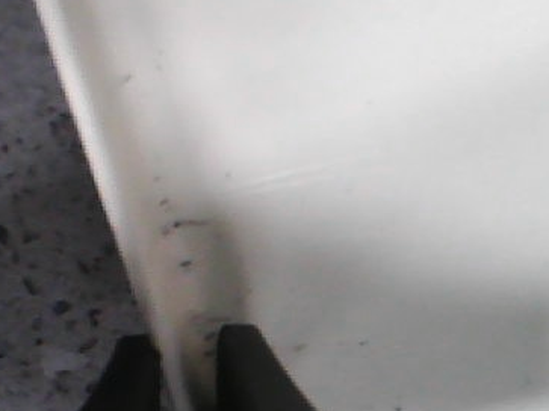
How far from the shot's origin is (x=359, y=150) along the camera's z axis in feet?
0.415

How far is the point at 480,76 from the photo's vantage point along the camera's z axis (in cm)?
12.6

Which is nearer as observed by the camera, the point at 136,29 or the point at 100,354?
the point at 136,29

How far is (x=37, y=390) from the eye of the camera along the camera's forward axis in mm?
139

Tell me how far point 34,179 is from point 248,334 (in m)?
0.049

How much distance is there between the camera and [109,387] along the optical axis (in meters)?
0.093

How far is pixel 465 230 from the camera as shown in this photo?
13.0 cm

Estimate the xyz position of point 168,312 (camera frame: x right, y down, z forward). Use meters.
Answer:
(-0.018, 0.018, 0.128)

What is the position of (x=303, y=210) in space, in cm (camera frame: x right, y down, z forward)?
(0.5, 0.1, 12.7)

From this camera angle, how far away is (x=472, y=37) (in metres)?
0.124

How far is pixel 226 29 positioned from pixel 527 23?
48mm

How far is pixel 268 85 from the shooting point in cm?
12.3

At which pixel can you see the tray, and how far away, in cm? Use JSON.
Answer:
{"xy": [398, 135], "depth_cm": 12.7}

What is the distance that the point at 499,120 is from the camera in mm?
127
